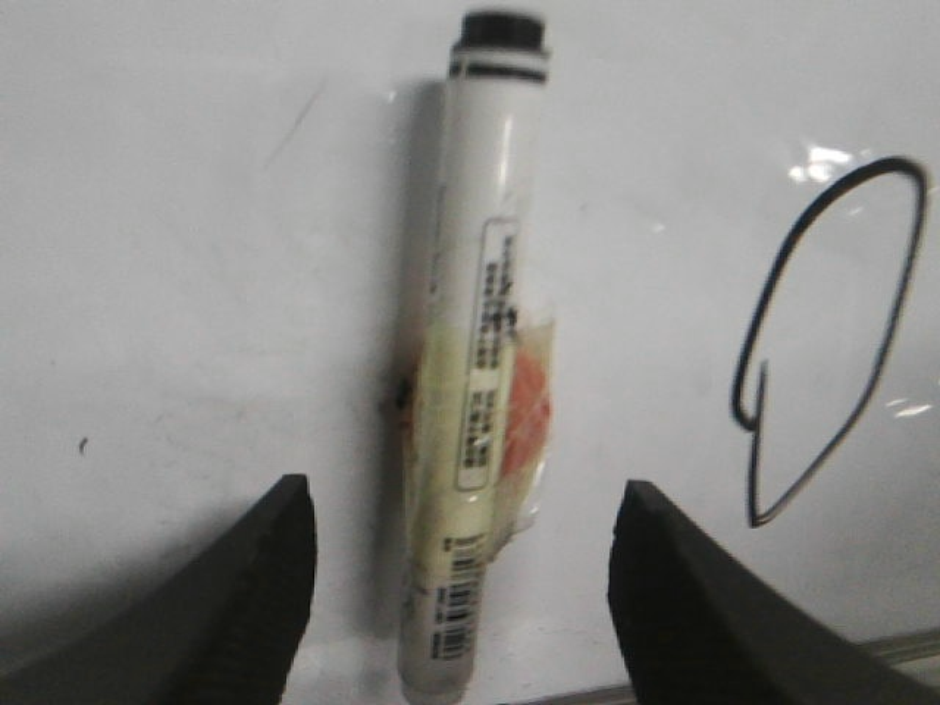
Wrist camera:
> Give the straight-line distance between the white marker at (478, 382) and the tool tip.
Approx. 0.024 meters
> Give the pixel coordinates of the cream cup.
Not found
